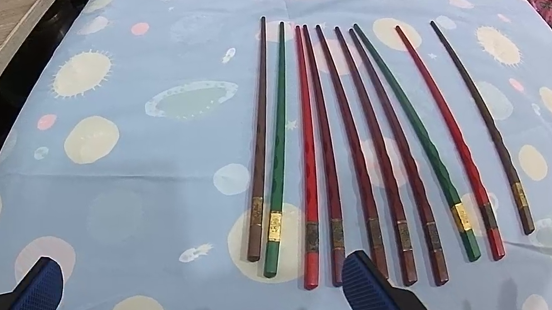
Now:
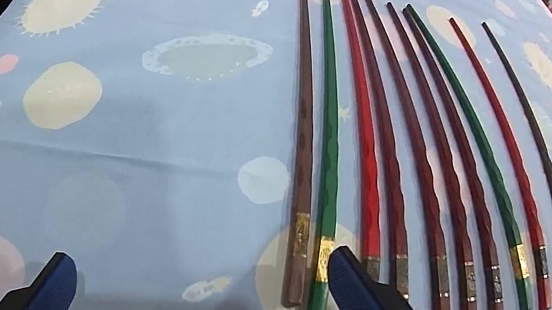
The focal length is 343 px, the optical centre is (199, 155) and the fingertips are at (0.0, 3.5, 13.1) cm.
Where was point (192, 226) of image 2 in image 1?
[185, 214]
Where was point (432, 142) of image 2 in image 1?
[368, 135]
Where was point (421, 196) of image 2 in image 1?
[357, 177]
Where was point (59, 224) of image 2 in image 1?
[97, 224]
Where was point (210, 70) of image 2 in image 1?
[193, 109]
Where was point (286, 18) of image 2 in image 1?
[249, 59]
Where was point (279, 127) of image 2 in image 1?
[243, 142]
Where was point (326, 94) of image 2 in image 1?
[277, 113]
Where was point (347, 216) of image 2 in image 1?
[293, 197]
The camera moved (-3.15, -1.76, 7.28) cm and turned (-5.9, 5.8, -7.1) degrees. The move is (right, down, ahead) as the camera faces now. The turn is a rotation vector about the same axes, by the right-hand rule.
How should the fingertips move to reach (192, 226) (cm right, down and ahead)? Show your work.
In image 1: (185, 214)
Lens distortion: small
With the camera's turn undone = (185, 214) rotated by (5.9, -5.8, 7.1) degrees = (145, 174)
Shift in y = 174 - 226 = -52 px
Pixels from centre = 174 - 155 = 19 px
Depth = (focal length * move down - pixels from centre * move ahead) / shift = (343 * (-1.76) - 19 * 7.28) / (-52) = (-603.68 - 138.32) / (-52) = -742 / (-52) = 14.3 cm
Right of the camera = (x - centre x) * depth / focal length = (192 - 199) * 14.3 / 343 = -0.3 cm
Down from the camera = (y - centre y) * depth / focal length = (226 - 155) * 14.3 / 343 = 3.0 cm
From the fingertips = (right, down, depth) - fingertips = (-0.3, 3.0, 14.3) - (0.0, 3.5, 13.1) = (-0.3, -0.5, 1.2) cm
Would closing now pinch that exact spot? maybe
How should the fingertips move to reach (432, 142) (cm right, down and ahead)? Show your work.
In image 1: (368, 135)
Lens distortion: too large to triangulate
Depth ≈ 16.3 cm
Right of the camera ≈ 13.3 cm
Down from the camera ≈ -0.7 cm
From the fingertips = (right, down, depth) - fingertips = (13.3, -0.7, 16.3) - (0.0, 3.5, 13.1) = (13.3, -4.2, 3.2) cm
Would closing now pinch that exact spot? no
